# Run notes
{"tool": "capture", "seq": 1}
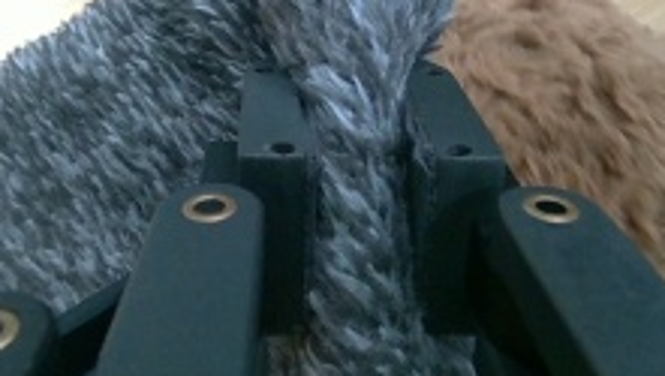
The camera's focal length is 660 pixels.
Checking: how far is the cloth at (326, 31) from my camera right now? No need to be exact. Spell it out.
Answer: Ninety-nine millimetres
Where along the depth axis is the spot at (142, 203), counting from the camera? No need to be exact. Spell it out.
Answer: One hundred twenty-four millimetres
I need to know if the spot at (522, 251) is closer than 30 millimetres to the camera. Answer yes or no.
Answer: No
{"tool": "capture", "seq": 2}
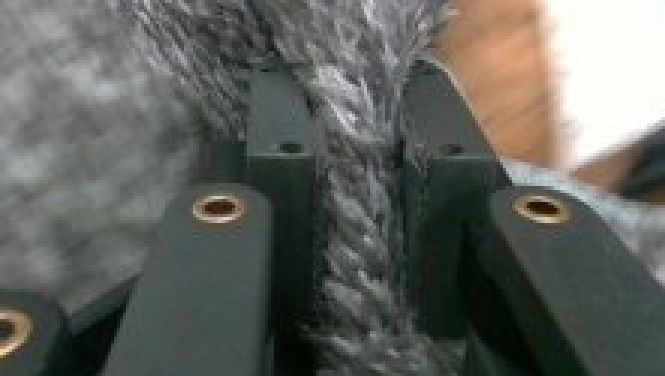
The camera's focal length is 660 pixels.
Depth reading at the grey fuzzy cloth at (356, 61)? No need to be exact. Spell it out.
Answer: Ninety-eight millimetres
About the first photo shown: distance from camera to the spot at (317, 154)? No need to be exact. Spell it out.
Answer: Ninety-two millimetres
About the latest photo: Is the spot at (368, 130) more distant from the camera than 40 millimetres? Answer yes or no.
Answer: Yes
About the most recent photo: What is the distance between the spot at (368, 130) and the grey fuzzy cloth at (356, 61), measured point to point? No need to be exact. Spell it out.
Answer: Eleven millimetres
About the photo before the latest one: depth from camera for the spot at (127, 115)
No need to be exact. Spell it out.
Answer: One hundred twenty-four millimetres
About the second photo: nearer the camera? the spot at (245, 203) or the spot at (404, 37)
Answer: The spot at (245, 203)
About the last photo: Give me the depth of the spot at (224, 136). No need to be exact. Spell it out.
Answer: One hundred thirty millimetres
